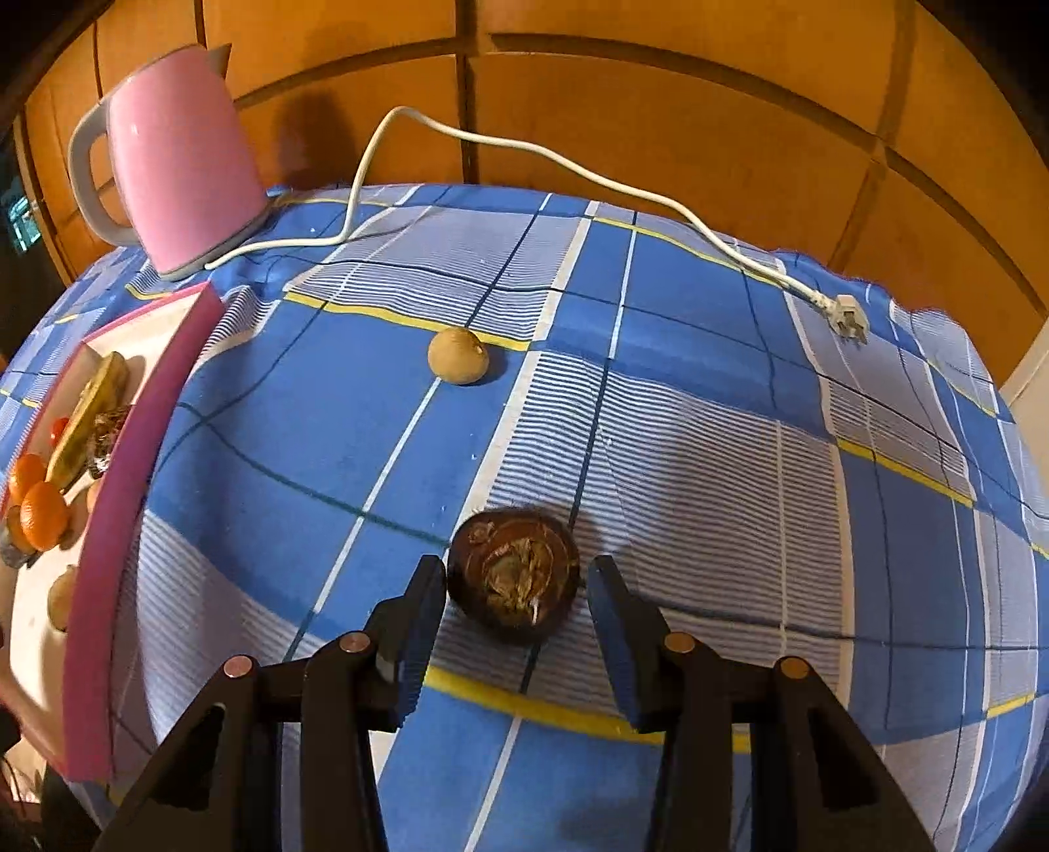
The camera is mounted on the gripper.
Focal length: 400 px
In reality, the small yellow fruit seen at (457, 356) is 27 mm wide.
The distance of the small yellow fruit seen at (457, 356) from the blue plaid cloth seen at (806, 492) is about 175 mm.
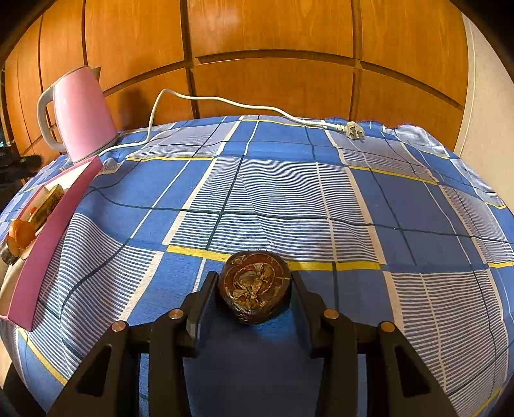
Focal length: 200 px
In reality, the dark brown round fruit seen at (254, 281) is 38 mm wide.
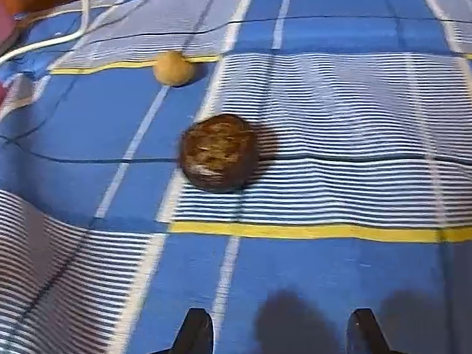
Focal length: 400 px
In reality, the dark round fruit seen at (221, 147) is 39 mm wide.
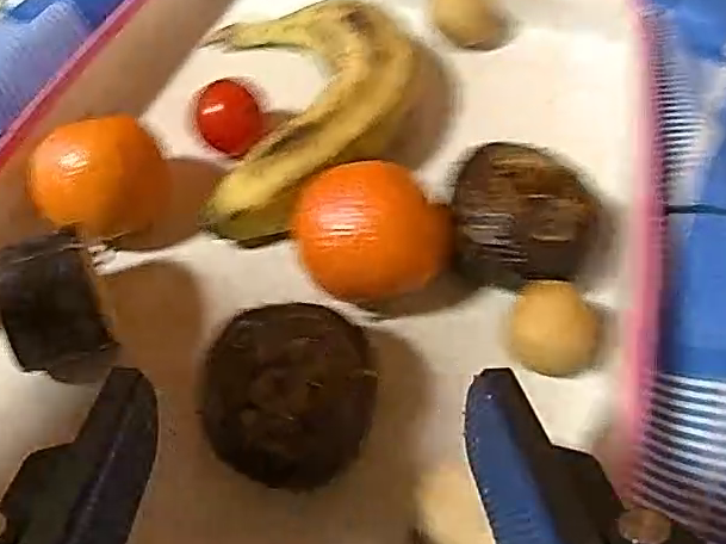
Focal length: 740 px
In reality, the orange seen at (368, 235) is 37 mm wide.
